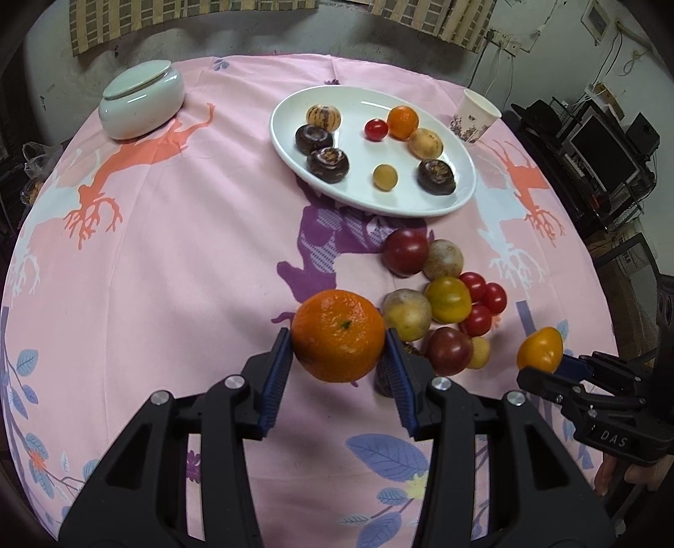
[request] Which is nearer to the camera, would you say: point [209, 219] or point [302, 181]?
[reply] Point [209, 219]
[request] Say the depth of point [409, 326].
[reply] 18.0 centimeters
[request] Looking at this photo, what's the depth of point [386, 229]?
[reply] 24.7 centimeters
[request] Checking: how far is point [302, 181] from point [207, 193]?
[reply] 9.8 centimeters
